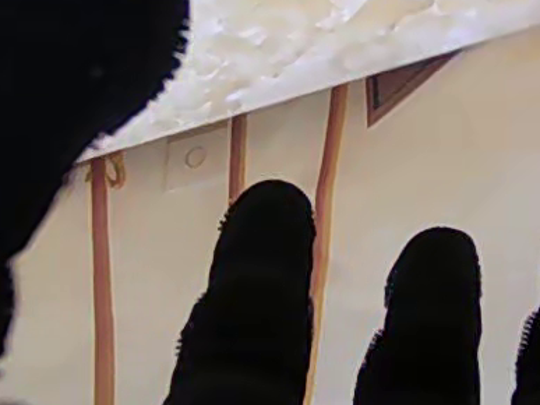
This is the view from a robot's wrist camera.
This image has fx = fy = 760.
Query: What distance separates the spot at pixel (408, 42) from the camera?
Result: ~39 cm.
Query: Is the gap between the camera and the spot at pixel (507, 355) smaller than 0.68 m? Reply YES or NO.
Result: YES.
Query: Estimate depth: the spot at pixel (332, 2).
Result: ~36 cm.
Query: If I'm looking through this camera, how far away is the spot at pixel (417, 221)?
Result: ~39 cm.
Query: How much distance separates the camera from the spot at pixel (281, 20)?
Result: ~37 cm.
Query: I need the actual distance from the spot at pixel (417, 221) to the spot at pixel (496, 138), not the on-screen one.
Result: ~6 cm.
